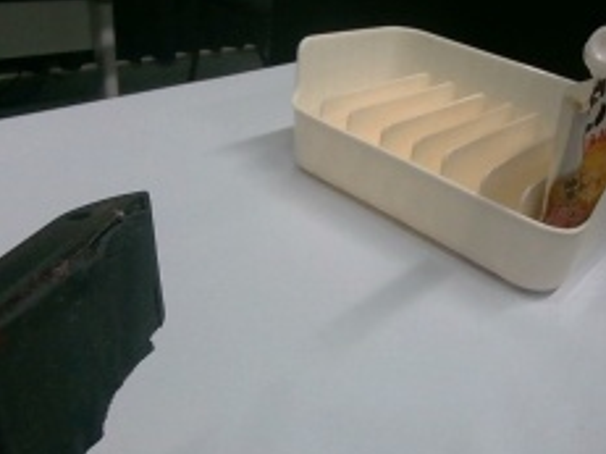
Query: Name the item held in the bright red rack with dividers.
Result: The rack is cream, not red; it holds a colourfully patterned item.
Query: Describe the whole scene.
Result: A cream plastic rack with a row of upright dividers sits on a pale tabletop, with a colourfully patterned item standing at its right end. A dark, worn-looking gripper part reaches in from the lower left. The background beyond the table is dark.
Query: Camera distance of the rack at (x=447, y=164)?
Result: About 33.1cm
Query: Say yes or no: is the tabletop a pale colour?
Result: Yes, it is pale.
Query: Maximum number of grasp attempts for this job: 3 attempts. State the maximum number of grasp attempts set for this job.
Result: 3 attempts
